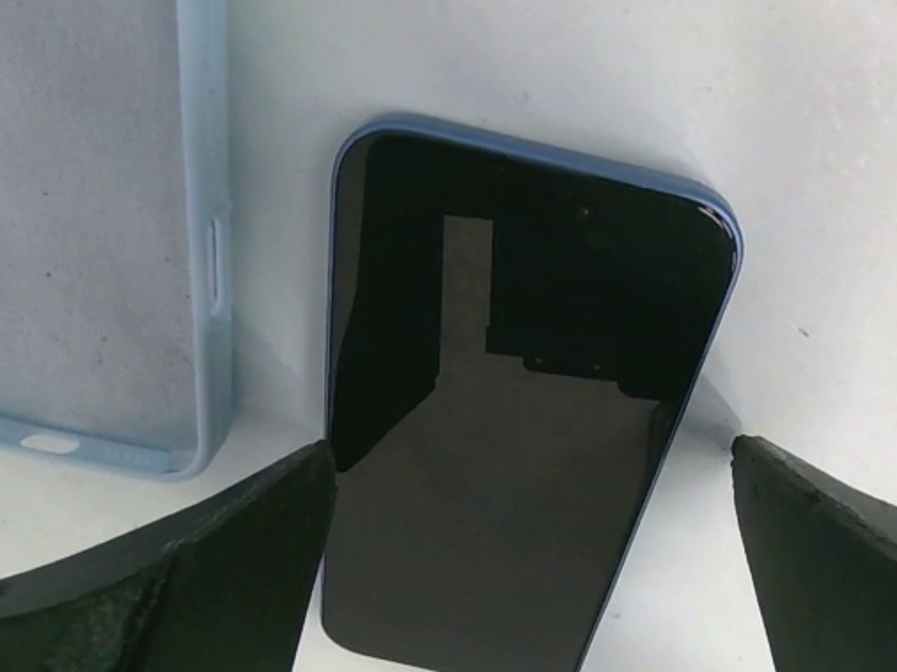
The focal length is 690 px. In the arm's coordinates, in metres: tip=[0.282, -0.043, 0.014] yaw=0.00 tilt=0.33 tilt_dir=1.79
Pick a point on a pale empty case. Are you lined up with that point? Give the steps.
Pale empty case: at (78, 206)
Where the gripper would land: (537, 449)
Error right in the picture ≈ -0.086 m
Error up in the picture ≈ 0.053 m
Picture right, in the arm's axes = (cos(yaw), sin(yaw)) = (cos(0.00), sin(0.00)) = (1.000, 0.000)
Picture up, in the arm's axes = (-sin(yaw), cos(yaw)) = (0.000, 1.000)
Move = error right × picture right + error up × picture up = -0.086 × (1.000, 0.000) + 0.053 × (0.000, 1.000) = (-0.086, 0.053) m
New position = tip + move = (0.282, -0.043) + (-0.086, 0.053) = (0.196, 0.010) m
Length of the move = √((-0.086)² + 0.053²) = 0.101 m
Lined up (within 0.02 m)? 0.101 ≥ 0.02, so no
